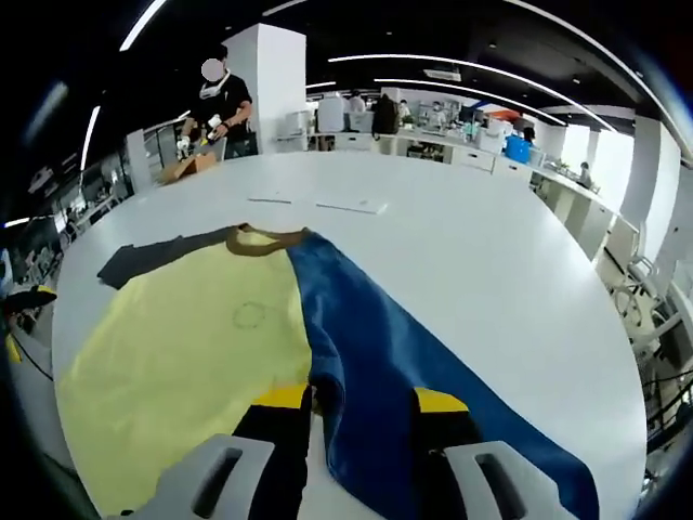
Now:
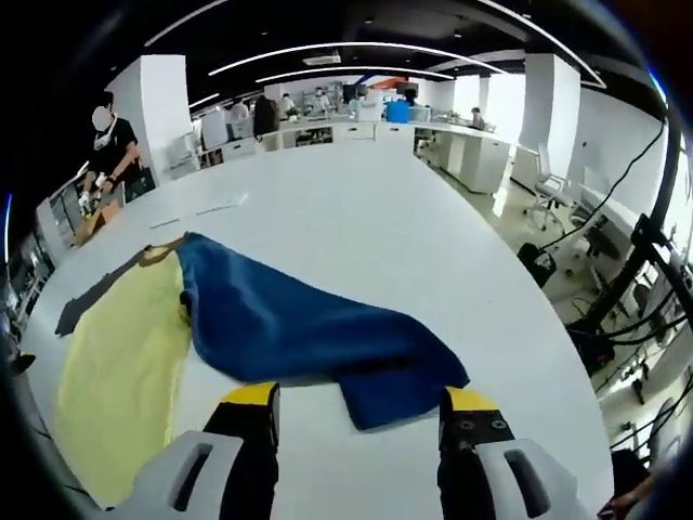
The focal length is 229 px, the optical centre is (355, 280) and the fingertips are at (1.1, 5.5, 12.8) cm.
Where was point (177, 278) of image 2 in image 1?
[291, 304]
